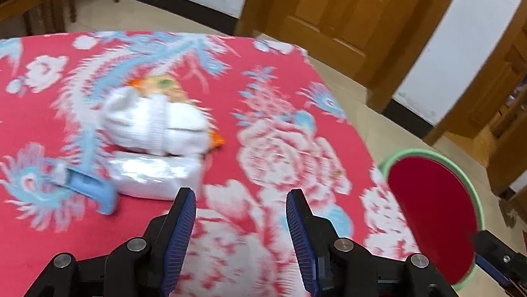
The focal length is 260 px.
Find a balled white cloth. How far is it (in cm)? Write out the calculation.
Pixel: (154, 125)
Endpoints: (149, 154), (164, 95)
Apparent size = sqrt((164 - 149)**2 + (154 - 95)**2) = 61 px
Actual size ~ 4.6 cm
Distance = focal length * actual size / apparent size = 260 * 4.6 / 61 = 19.6 cm
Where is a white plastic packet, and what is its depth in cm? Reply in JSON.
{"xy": [149, 177], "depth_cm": 17.1}
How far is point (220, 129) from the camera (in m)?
0.256
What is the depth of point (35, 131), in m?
0.191
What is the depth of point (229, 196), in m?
0.209
